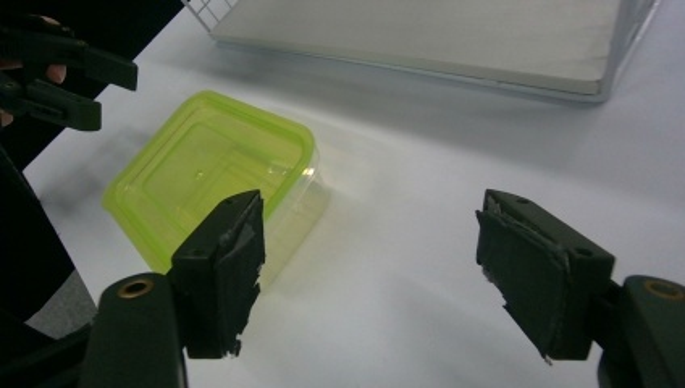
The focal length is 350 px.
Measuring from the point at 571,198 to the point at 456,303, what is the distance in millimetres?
73

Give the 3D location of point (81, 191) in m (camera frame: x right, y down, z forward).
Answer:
(-0.277, -0.004, 0.372)

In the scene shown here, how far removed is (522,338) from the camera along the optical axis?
144 mm

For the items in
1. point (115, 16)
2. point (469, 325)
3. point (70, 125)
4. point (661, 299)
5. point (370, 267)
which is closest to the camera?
point (661, 299)

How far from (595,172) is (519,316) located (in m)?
0.117

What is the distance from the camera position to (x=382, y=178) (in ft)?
0.708

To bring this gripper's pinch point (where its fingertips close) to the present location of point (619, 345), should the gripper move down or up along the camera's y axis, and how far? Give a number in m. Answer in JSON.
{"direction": "down", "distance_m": 0.019}

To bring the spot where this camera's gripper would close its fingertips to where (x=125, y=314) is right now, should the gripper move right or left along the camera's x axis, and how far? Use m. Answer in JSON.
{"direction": "left", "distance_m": 0.047}

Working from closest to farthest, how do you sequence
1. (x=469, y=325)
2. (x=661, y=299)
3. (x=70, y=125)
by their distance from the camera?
(x=661, y=299), (x=469, y=325), (x=70, y=125)

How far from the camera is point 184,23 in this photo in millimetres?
485

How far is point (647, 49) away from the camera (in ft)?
0.607

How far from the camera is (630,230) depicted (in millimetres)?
147

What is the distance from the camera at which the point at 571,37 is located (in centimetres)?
19.0

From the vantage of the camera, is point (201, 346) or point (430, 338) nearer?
point (201, 346)

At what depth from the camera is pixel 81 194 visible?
369 mm

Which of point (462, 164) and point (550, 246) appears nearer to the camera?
point (550, 246)

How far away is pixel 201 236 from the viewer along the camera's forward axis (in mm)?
78

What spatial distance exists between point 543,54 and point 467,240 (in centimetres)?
11.3

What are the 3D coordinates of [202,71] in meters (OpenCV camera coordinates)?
(-0.155, -0.138, 0.392)

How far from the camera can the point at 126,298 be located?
6.5cm

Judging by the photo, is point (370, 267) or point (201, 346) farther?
point (370, 267)

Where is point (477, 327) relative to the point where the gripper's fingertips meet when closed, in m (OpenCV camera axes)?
(0.051, 0.050, 0.041)

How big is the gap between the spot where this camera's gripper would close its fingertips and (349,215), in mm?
100

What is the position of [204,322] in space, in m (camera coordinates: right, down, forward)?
(-0.028, 0.026, 0.072)

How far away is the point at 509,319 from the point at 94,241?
1.114 feet

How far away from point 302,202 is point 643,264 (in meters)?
0.175
